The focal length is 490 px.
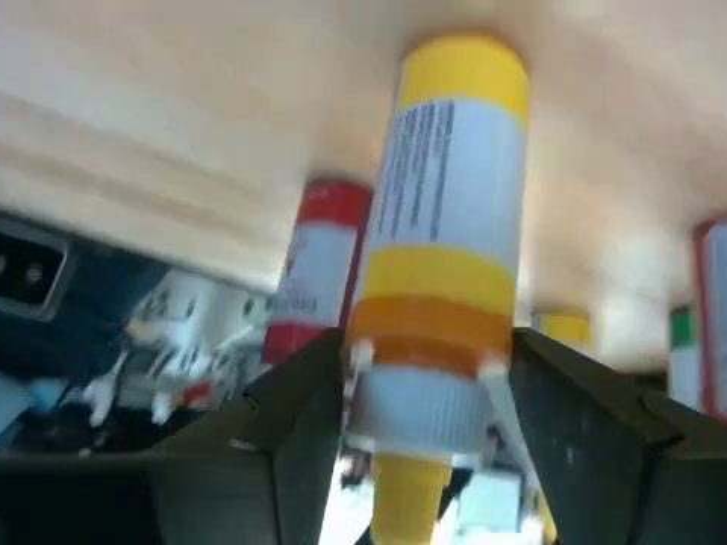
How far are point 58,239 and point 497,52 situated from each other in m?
0.282

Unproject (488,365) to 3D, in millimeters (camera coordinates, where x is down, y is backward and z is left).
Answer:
(18, -93, -24)

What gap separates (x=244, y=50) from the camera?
0.137m

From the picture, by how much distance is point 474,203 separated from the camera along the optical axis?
10.0 cm

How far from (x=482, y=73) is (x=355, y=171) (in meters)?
0.079

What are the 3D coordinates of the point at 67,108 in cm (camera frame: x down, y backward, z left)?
(-5.9, -18.1, 10.6)

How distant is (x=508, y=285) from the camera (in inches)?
3.95

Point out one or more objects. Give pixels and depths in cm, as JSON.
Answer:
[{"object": "slim yellow-capped dropper bottle", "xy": [443, 241], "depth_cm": 9.7}]

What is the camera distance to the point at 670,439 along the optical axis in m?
0.060

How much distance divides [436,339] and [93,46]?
133 millimetres

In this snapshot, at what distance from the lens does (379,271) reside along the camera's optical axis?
3.96 inches

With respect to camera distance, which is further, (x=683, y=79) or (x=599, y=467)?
(x=683, y=79)

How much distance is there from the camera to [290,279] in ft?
0.584

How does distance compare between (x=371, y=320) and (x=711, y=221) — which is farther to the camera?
(x=711, y=221)

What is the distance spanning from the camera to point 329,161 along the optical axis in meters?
0.180

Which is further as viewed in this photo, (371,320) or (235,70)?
(235,70)

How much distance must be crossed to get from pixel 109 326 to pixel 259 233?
1.965 ft

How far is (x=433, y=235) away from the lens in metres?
0.098
